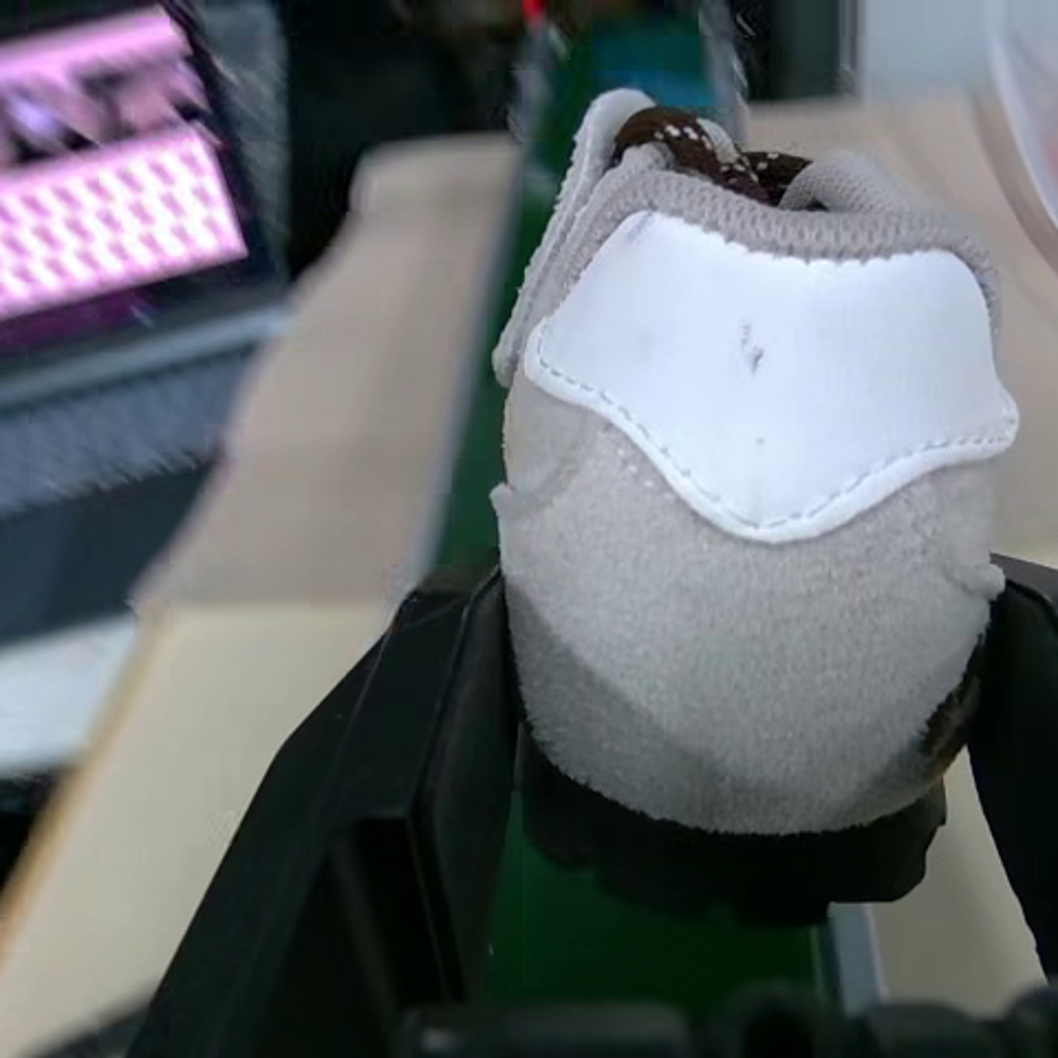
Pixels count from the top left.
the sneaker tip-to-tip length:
8 cm
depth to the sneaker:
8 cm
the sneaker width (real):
5 cm
